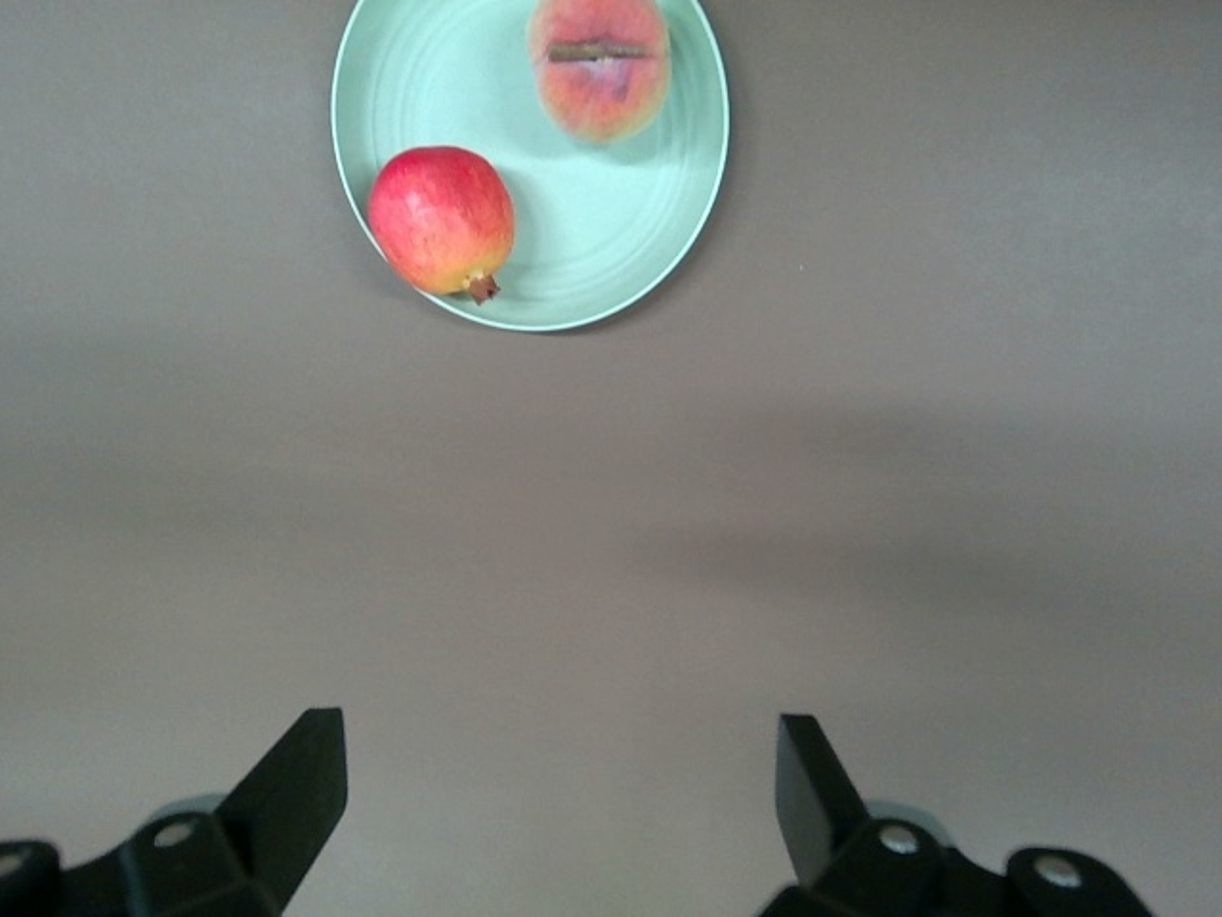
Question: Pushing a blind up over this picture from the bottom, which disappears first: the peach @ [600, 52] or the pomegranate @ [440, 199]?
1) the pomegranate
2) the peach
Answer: 1)

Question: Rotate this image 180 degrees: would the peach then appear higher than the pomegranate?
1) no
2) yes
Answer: 1)

